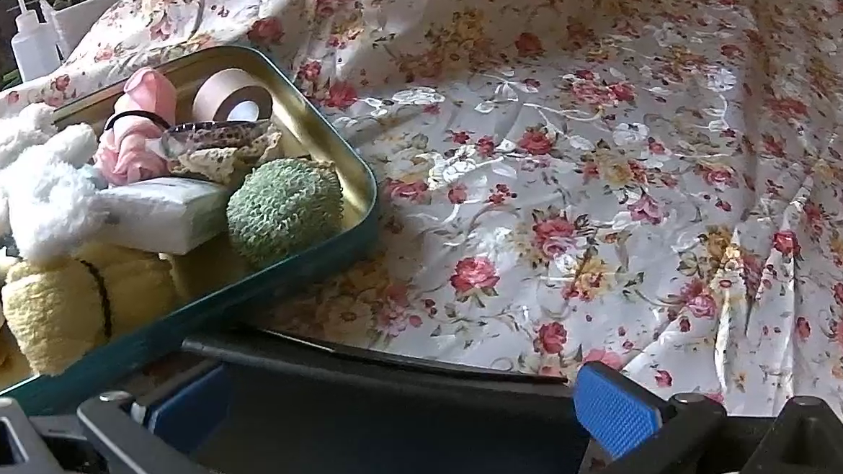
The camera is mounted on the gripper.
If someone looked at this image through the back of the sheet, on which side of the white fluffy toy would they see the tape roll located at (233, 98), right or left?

left

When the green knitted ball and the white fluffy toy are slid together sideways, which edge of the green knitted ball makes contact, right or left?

left

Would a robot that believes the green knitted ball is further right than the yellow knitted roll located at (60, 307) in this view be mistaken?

no

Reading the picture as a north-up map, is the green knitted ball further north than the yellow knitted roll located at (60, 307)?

yes

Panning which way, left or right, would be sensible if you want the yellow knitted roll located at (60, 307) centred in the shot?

left

